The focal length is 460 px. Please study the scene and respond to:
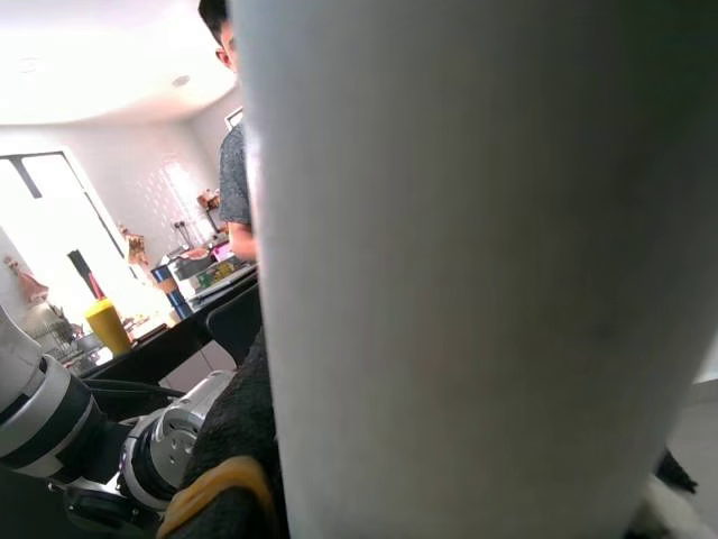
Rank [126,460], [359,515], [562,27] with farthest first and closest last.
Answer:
[126,460] > [359,515] > [562,27]

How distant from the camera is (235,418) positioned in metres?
0.068

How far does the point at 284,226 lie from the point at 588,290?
2.9 centimetres

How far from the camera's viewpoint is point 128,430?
29.1 centimetres

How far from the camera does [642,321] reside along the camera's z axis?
0.039m

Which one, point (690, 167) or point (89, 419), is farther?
point (89, 419)

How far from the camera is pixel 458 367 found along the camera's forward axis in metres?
0.042

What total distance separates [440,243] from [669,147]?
0.73 inches

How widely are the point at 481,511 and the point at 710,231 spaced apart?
35mm

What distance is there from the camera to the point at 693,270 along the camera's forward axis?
0.039 metres

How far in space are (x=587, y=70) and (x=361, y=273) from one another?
0.024m

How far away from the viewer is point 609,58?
0.033 metres

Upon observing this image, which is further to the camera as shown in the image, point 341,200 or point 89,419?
point 89,419

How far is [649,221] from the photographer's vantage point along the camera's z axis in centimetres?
3.6

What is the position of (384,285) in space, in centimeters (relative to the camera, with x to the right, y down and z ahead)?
(0.2, 0.2, 4.1)

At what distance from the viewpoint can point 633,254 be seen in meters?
0.037

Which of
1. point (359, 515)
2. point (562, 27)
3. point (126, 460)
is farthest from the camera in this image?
point (126, 460)

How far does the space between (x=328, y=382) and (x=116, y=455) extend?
303mm

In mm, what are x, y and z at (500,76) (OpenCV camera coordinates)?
(10, -14, 33)

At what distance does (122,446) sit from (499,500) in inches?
11.58

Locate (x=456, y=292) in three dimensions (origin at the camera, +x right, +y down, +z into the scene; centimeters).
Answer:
(0.8, 0.2, 3.9)

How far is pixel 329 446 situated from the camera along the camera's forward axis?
0.167ft
